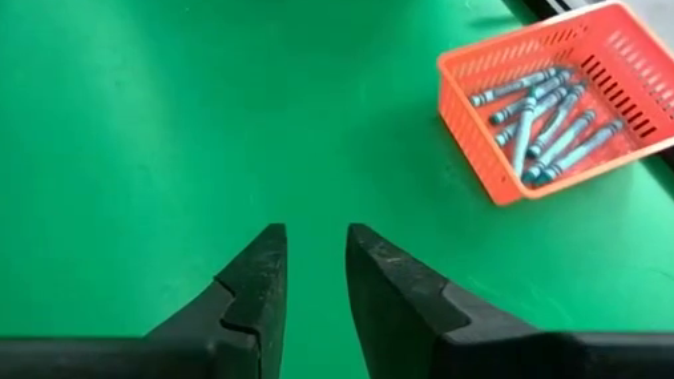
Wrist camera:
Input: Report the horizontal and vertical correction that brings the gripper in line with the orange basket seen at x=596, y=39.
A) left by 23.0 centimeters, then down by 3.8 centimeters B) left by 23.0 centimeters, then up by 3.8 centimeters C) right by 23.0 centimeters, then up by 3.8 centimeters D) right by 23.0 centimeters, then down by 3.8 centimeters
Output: C)
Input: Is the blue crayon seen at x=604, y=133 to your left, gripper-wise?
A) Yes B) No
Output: B)
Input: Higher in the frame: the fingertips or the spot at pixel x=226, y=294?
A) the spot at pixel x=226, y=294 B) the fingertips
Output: B)
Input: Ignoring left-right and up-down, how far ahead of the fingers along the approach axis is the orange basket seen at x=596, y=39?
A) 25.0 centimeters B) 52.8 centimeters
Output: A)
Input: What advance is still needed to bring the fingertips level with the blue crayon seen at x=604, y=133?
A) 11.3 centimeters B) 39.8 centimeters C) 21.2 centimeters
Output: C)
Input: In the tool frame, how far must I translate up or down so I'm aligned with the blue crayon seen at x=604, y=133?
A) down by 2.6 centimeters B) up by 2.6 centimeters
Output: A)
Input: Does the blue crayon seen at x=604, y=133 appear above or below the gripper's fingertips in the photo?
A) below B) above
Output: B)
